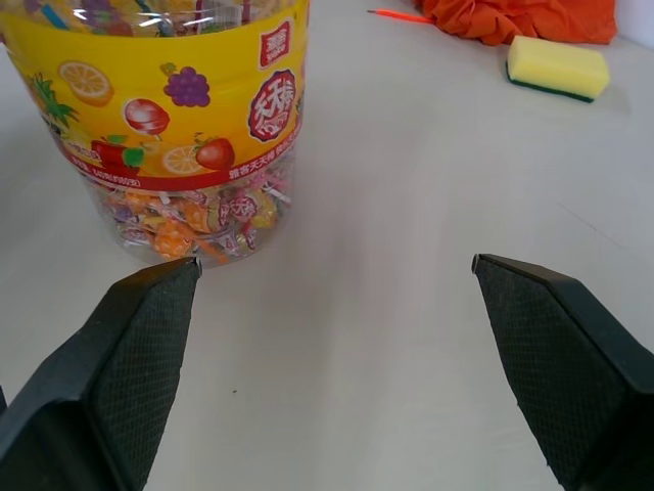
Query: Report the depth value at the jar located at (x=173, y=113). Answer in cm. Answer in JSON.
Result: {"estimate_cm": 16.4}
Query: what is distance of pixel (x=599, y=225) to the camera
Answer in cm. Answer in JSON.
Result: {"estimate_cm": 31.3}
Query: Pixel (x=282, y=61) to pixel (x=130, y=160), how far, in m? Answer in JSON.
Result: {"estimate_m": 0.081}
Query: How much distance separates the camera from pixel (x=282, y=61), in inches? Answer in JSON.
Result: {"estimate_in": 6.9}
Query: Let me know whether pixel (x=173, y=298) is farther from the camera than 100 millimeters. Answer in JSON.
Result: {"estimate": false}
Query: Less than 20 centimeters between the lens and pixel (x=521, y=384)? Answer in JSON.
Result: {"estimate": true}
